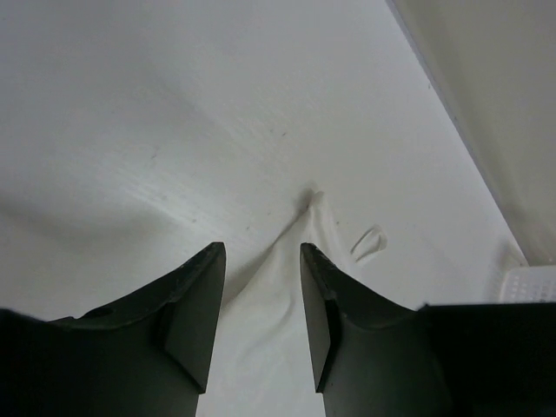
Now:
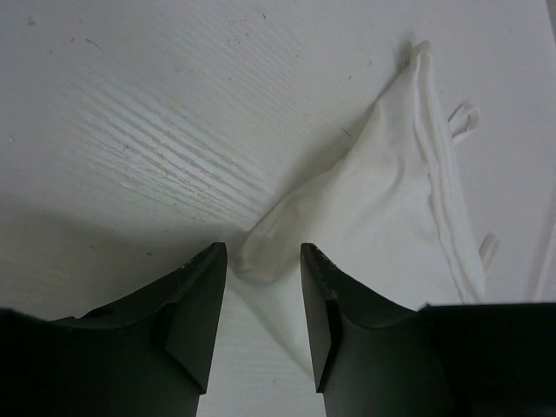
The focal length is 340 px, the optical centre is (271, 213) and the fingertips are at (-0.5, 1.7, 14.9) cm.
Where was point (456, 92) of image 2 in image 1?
[359, 227]
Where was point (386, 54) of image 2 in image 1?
[285, 204]
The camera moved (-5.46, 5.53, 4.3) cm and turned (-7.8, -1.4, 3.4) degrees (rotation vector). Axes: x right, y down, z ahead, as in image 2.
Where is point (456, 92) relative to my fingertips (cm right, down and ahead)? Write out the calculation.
Match in image 1: (359, 227)
Lens distortion: small
With the camera's turn undone = (359, 227) rotated by (7.8, 1.4, -3.4) degrees = (368, 175)
Disparity in x = 368 - 456 = -88 px
Pixels from centre = 368 - 271 = 97 px
Depth = (focal length * move right - pixels from centre * move ahead) / disparity = (340 * (-5.46) - 97 * 4.3) / (-88) = (-1856.4 - 417.1) / (-88) = -2273.5 / (-88) = 25.8 cm
Right of the camera ≈ 14.2 cm
Down from the camera ≈ -9.3 cm
Offset = (right, down, depth) - fingertips = (14.2, -9.3, 25.8) - (-0.5, 1.7, 14.9) = (14.7, -11.0, 10.9) cm
Between the fingers? no
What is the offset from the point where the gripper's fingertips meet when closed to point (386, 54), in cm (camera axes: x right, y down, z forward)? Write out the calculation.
Match in image 1: (285, 204)
Lens distortion: small
With the camera's turn undone = (285, 204) rotated by (7.8, 1.4, -3.4) degrees = (292, 156)
Disparity in y = 156 - 54 = 102 px
Pixels from centre = 156 - 213 = -57 px
Depth = (focal length * move down - pixels from centre * move ahead) / disparity = (340 * 5.53 - (-57) * 4.3) / 102 = (1880.2 - (-245.1)) / 102 = 2125.3 / 102 = 20.8 cm
Right of the camera = (x - centre x) * depth / focal length = (386 - 271) * 20.8 / 340 = 7.0 cm
Down from the camera = (y - centre y) * depth / focal length = (54 - 213) * 20.8 / 340 = -9.7 cm
Offset = (right, down, depth) - fingertips = (7.0, -9.7, 20.8) - (-0.5, 1.7, 14.9) = (7.5, -11.4, 5.9) cm
Between the fingers? no
